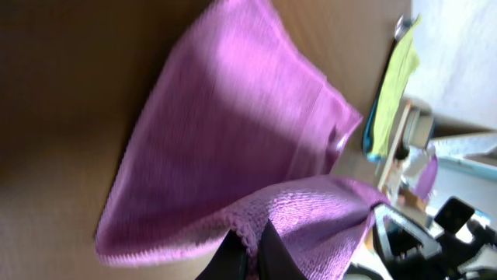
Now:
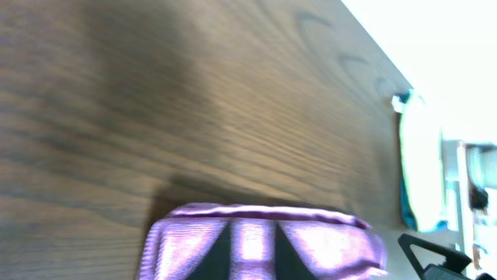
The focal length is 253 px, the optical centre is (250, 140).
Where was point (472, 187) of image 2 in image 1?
[401, 143]
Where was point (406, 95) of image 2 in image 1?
[408, 24]
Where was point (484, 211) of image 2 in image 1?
[398, 164]
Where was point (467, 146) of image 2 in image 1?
[411, 108]
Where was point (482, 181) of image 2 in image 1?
[410, 139]
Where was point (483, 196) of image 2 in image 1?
[405, 152]
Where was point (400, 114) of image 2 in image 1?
[396, 42]
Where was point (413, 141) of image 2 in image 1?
[394, 73]
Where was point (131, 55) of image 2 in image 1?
out of view
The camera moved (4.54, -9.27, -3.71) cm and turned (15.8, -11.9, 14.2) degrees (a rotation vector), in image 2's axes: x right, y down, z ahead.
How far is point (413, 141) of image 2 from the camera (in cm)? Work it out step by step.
Same point in image 1: (394, 73)
Lens distortion: small
Corrected for the turn = (394, 73) rotated by (-15.8, 11.9, -14.2) degrees = (447, 97)
Disparity in y = 97 - 141 = -44 px
Pixels from centre = 97 - 140 = -43 px
Depth = (focal length * move down - pixels from centre * move ahead) / disparity = (253 * (-9.27) - (-43) * (-3.71)) / (-44) = (-2345.31 - 159.53) / (-44) = -2504.84 / (-44) = 56.9 cm
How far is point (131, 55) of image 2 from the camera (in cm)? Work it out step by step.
Same point in image 1: out of view, so can't triangulate
Depth by eye: about 16.8 cm
